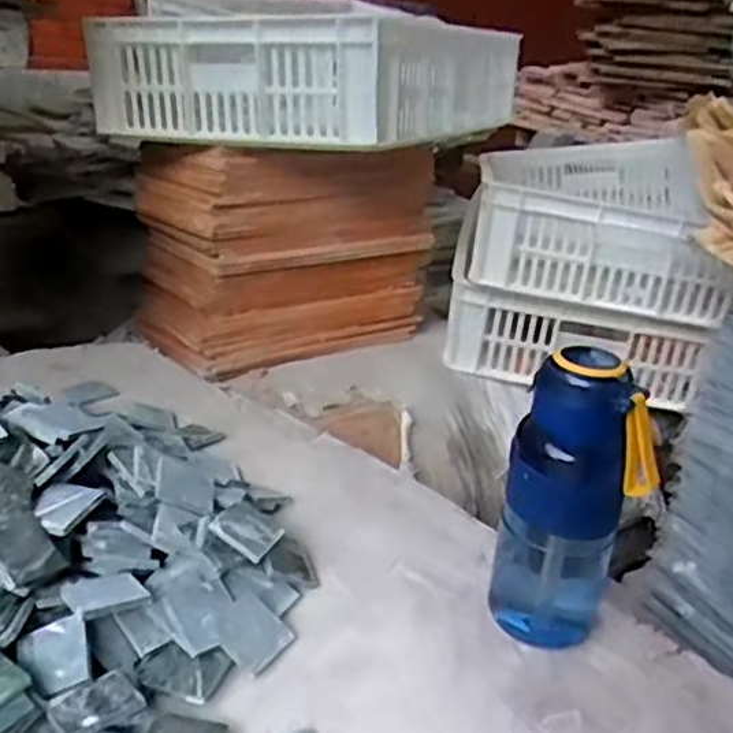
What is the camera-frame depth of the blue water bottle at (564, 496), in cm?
61.7
